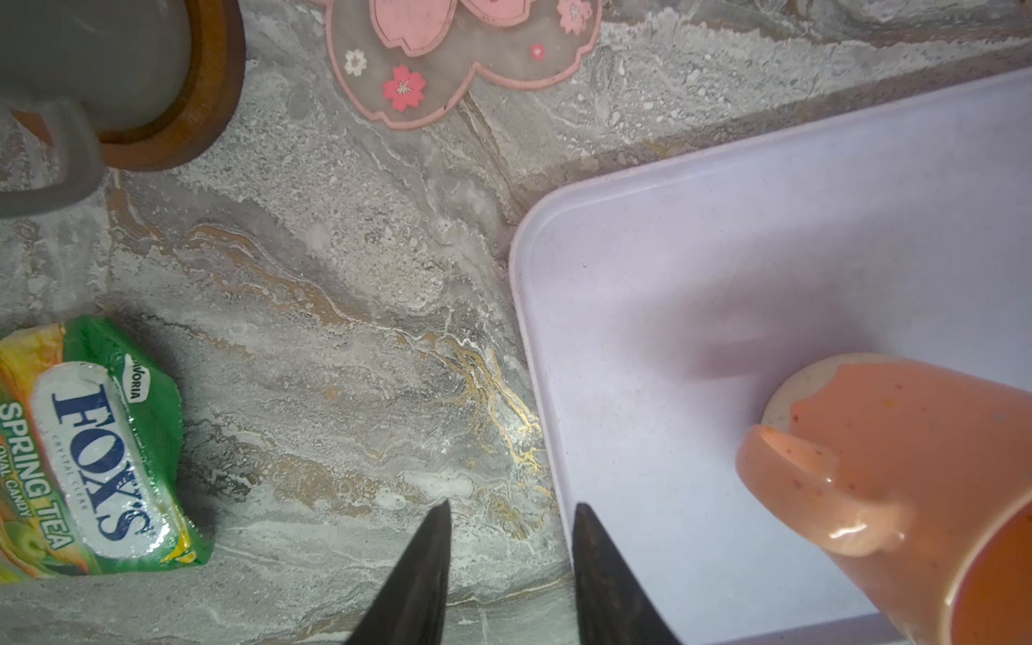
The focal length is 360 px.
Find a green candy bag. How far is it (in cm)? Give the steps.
Pixel: (91, 406)
Edges: (85, 316), (106, 573)
Size in pixels = sqrt((106 - 85)^2 + (573 - 316)^2) = 258 px
Actual size ≈ 12.6 cm
Depth = focal length * actual size / size in pixels = 360 * 12.6 / 258 = 17.6 cm
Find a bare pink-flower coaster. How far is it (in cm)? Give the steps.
Pixel: (410, 50)
Edges: (332, 64), (579, 64)
Size in pixels = 579 - 332 = 247 px
Actual size ≈ 10.9 cm
Depth = focal length * actual size / size in pixels = 360 * 10.9 / 247 = 15.9 cm
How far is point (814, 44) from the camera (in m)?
0.160
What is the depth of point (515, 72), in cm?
16.1
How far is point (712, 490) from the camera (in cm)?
19.9
